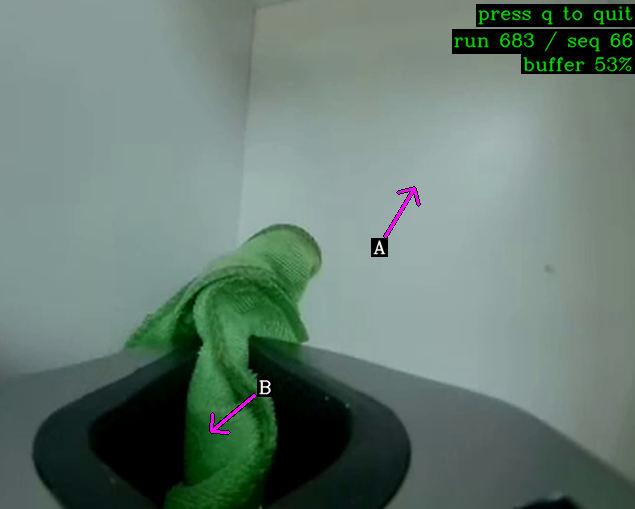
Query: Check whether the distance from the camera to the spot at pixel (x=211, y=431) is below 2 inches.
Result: No
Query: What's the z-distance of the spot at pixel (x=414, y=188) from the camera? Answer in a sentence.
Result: The camera depth at the spot at pixel (x=414, y=188) is 7 inches.
